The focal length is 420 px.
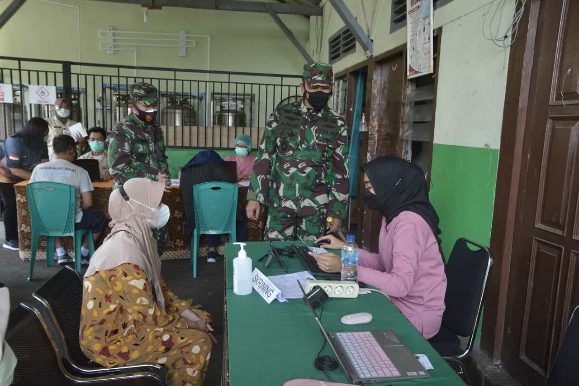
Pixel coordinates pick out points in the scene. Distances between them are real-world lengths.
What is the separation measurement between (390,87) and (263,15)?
4.99m

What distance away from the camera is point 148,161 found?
3.43 m

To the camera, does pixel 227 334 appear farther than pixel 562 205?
No

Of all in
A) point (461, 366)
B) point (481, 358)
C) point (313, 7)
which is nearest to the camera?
point (461, 366)

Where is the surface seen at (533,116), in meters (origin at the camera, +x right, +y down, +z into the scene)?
(1.19, -0.37, 2.05)

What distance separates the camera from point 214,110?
798 centimetres

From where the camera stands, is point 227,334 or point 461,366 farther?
point 461,366

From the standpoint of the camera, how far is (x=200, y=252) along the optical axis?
432 cm

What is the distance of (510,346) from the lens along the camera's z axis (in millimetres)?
2197

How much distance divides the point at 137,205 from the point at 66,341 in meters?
0.57

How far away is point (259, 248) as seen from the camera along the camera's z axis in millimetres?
2059

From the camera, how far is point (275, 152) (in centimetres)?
276

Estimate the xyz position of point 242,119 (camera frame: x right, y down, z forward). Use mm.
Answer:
(-905, -1402, 8039)

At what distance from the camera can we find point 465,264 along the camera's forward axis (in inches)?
68.1

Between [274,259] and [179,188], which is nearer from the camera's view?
[274,259]

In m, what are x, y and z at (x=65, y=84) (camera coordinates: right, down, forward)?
(-3.18, -1.54, 5.96)

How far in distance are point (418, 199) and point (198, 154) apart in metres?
2.52

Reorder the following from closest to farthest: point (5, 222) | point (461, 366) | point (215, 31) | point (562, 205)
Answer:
point (461, 366)
point (562, 205)
point (5, 222)
point (215, 31)

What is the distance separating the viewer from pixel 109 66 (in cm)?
586

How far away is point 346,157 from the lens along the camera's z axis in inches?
107

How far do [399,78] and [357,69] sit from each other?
121 centimetres

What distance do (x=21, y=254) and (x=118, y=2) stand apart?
3.99 m

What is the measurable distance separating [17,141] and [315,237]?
3.27 meters
